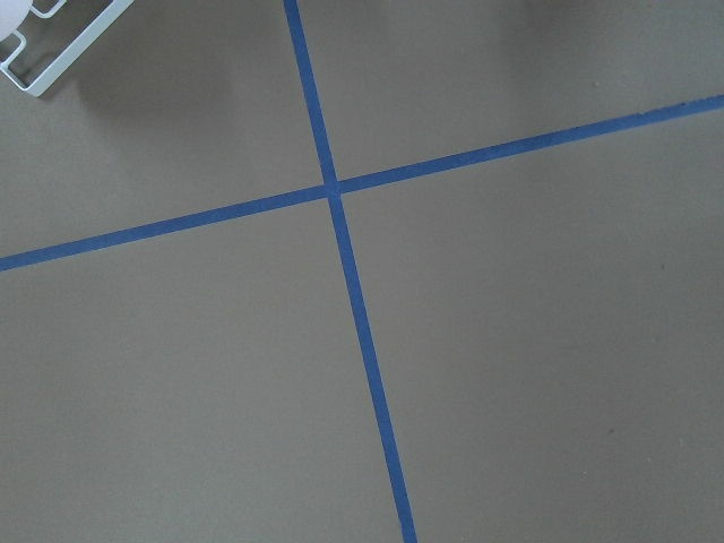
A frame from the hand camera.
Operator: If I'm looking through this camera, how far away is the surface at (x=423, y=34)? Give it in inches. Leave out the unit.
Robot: 15.3
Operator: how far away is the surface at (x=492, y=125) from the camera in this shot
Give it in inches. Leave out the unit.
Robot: 15.2
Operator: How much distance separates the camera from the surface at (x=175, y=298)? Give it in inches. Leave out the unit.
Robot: 15.5
